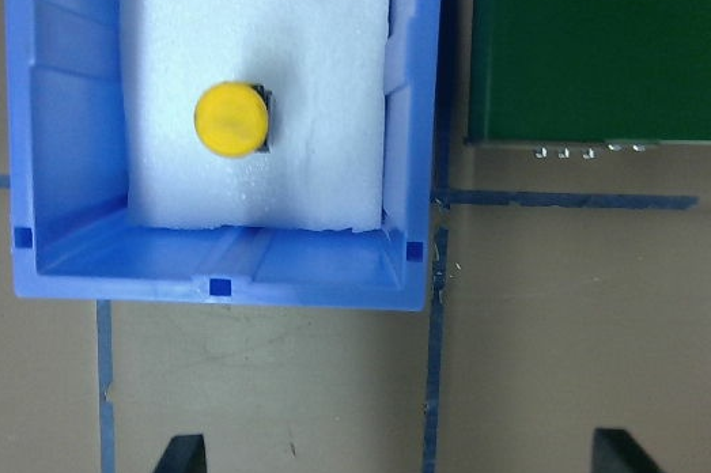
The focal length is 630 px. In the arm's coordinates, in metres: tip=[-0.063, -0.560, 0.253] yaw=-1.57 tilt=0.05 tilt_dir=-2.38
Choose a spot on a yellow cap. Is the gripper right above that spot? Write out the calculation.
Yellow cap: pixel (230, 117)
Going straight down, the gripper lands at: (360, 288)
Error right in the picture ≈ -0.065 m
Error up in the picture ≈ 0.087 m
Picture right, in the arm's axes = (cos(yaw), sin(yaw)) = (cos(-1.57), sin(-1.57)) = (0.001, -1.000)
Picture up, in the arm's axes = (-sin(yaw), cos(yaw)) = (1.000, 0.001)
Move = error right · picture right + error up · picture up = -0.065 · (0.001, -1.000) + 0.087 · (1.000, 0.001) = (0.087, 0.065) m
Goal = tip + move = (-0.063, -0.560) + (0.087, 0.065) = (0.024, -0.495) m
Length of the move = √(0.087² + 0.065²) = 0.109 m
Lined up (within 0.02 m)? 0.109 ≥ 0.02, so no
